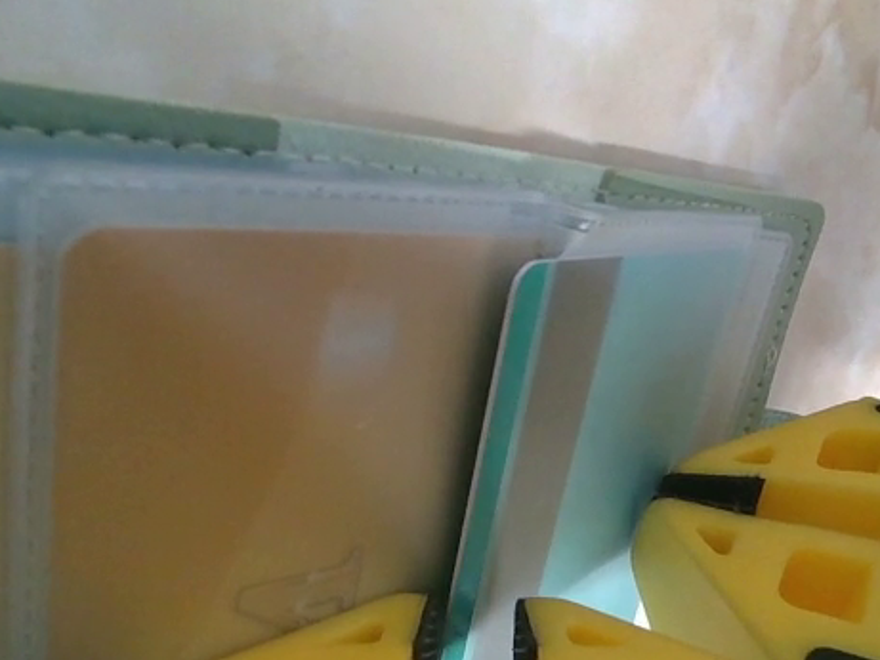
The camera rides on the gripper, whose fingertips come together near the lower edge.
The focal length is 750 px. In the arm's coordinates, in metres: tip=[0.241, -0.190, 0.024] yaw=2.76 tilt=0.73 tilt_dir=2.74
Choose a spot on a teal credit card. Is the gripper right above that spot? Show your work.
Teal credit card: at (611, 340)
Going straight down, the gripper lands at: (466, 622)
Offset right in the picture: about 0.026 m
Offset up in the picture: about 0.031 m
Picture right, in the arm's axes = (cos(yaw), sin(yaw)) = (cos(2.76), sin(2.76)) = (-0.928, 0.372)
Picture up, in the arm's axes = (-sin(yaw), cos(yaw)) = (-0.372, -0.928)
Move = offset right * picture right + offset up * picture up = 0.026 * (-0.928, 0.372) + 0.031 * (-0.372, -0.928) = (-0.036, -0.019) m
Goal = tip + move = (0.241, -0.190) + (-0.036, -0.019) = (0.205, -0.209) m
Length of the move = sqrt((-0.036)^2 + (-0.019)^2) = 0.041 m
Lined up (within 0.02 m)? 0.041 >= 0.02, so no
